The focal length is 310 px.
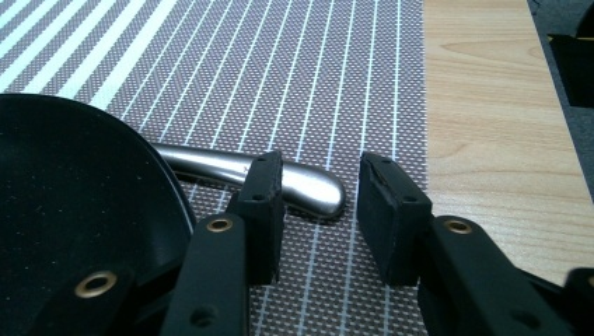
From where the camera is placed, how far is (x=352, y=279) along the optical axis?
10.0 centimetres

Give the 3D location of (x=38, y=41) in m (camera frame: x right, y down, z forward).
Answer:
(-0.161, -0.080, 0.189)

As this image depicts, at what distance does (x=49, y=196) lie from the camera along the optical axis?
11.3cm

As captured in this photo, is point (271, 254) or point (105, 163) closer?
point (271, 254)

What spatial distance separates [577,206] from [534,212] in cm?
1.5

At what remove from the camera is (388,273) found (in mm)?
75

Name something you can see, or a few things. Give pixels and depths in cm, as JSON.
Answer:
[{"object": "striped placemat", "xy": [279, 70], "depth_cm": 15.4}, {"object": "metal utensil handle", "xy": [307, 186], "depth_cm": 9.8}]

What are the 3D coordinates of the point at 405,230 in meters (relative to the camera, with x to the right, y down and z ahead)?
(0.025, 0.014, 0.070)

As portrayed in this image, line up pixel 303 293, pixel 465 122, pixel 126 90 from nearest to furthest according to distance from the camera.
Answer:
pixel 303 293 → pixel 465 122 → pixel 126 90

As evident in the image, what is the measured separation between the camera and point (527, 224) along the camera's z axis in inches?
4.11

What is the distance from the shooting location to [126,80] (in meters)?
0.162

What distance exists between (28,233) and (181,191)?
0.066 metres

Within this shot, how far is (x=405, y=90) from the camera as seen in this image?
14.0 cm

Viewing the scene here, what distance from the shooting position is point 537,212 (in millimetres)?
106

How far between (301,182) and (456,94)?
0.294 feet

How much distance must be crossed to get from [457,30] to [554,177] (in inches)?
3.54

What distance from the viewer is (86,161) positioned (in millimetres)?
110

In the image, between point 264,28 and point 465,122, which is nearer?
point 465,122
